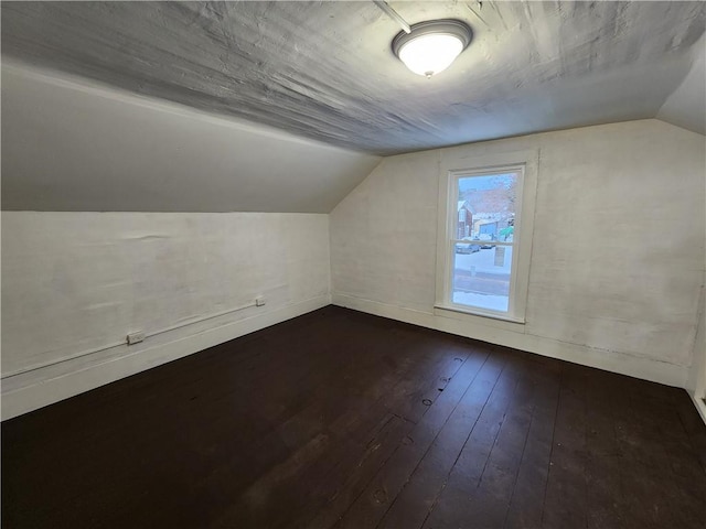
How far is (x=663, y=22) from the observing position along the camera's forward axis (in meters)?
1.14

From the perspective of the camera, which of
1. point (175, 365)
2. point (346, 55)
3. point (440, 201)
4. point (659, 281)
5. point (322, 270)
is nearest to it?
point (346, 55)

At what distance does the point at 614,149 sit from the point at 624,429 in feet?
7.05

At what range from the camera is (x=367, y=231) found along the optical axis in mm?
4184

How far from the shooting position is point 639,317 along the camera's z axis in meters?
2.52

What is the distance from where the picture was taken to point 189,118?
6.64ft

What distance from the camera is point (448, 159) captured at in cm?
334

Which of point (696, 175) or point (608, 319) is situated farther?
point (608, 319)

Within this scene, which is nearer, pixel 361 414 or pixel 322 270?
pixel 361 414

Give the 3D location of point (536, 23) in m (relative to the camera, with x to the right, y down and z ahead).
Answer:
(0.72, -0.95, 1.17)

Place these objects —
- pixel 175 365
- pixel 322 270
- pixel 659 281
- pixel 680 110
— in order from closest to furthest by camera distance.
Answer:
pixel 680 110, pixel 659 281, pixel 175 365, pixel 322 270

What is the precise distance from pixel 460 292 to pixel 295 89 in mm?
2776

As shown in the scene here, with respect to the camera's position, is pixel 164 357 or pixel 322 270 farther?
pixel 322 270

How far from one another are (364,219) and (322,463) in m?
3.03

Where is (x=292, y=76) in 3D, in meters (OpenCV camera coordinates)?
(-0.32, -0.99, 1.57)

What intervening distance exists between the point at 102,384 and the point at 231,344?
1143 millimetres

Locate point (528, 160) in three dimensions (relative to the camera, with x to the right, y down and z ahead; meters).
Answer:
(1.69, -1.00, 2.86)

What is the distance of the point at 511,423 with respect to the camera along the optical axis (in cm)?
208

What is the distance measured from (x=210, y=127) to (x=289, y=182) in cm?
122

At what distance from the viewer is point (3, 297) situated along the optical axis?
2.12 metres

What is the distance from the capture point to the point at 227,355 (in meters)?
3.15

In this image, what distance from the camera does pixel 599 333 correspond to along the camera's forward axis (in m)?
2.70

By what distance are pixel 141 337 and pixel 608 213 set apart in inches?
170
